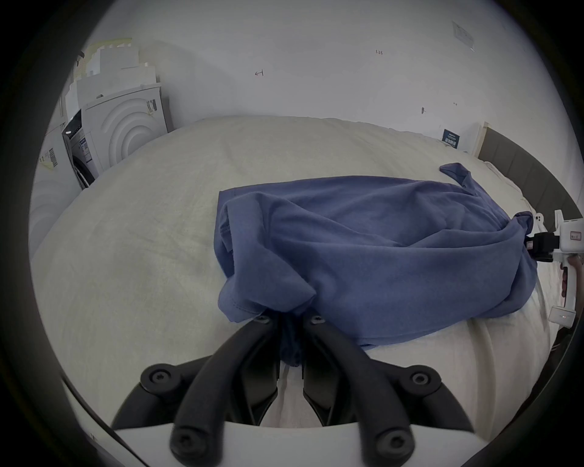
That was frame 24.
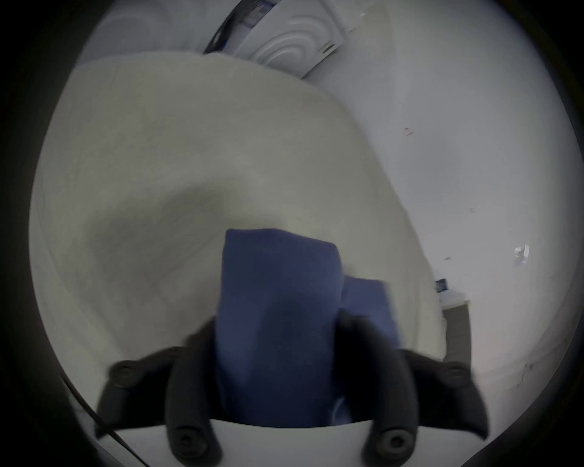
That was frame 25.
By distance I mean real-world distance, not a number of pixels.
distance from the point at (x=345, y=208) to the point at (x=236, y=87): 0.28 metres.
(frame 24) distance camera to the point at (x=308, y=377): 0.07 metres.
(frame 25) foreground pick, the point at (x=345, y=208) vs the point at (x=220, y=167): The point at (x=220, y=167).
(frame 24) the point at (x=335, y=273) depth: 0.12 metres.
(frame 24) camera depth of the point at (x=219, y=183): 0.21 metres.
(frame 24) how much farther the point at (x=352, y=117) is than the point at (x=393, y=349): 0.72 metres.
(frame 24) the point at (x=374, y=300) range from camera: 0.11 metres.
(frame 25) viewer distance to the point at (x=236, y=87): 0.21 metres.
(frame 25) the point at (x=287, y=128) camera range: 0.26 metres.
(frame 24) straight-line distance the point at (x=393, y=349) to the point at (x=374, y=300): 0.04 metres.
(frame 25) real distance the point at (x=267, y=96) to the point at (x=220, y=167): 0.22 metres.
